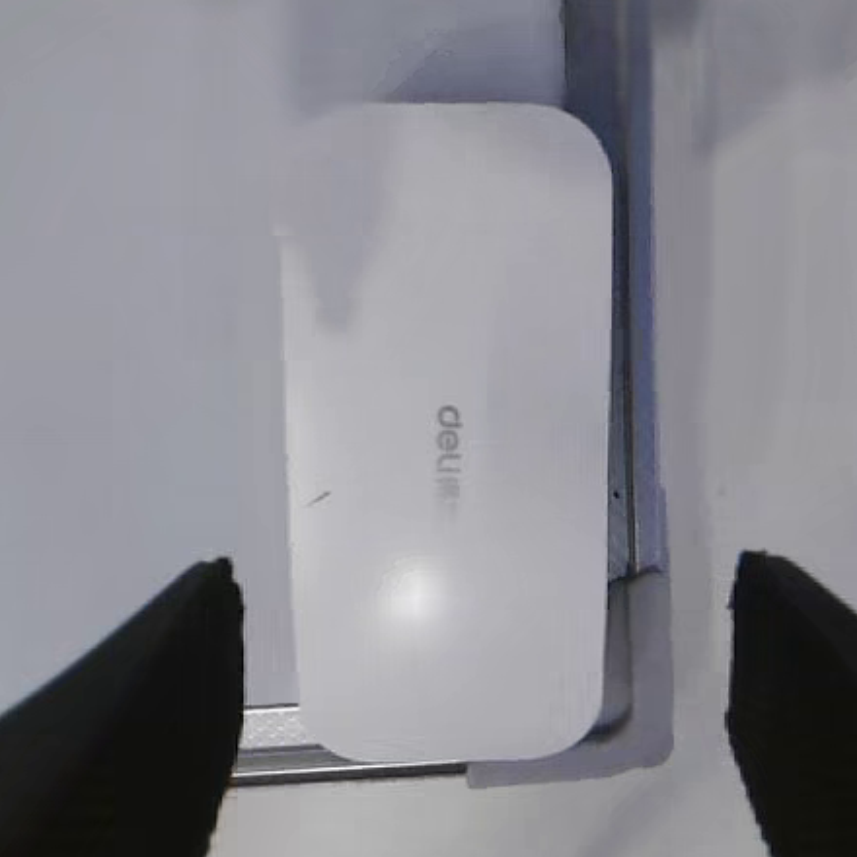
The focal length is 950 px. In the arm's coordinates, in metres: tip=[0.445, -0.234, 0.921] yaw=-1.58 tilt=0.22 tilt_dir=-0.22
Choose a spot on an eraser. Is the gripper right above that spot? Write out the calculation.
Eraser: pixel (445, 487)
Going straight down, the gripper lands at: (462, 492)
Error right in the image ~ -0.003 m
Error up in the image ~ 0.001 m
Image right, in the arm's axes = (cos(yaw), sin(yaw)) = (cos(-1.58), sin(-1.58)) = (-0.009, -1.000)
Image up, in the arm's axes = (-sin(yaw), cos(yaw)) = (1.000, -0.009)
Move = error right * image right + error up * image up = -0.003 * (-0.009, -1.000) + 0.001 * (1.000, -0.009) = (0.001, 0.003) m
New position = tip + move = (0.445, -0.234) + (0.001, 0.003) = (0.446, -0.231) m
Length of the move = sqrt(0.001**2 + 0.003**2) = 0.003 m
Lined up (within 0.02 m)? 0.003 < 0.02, so yes
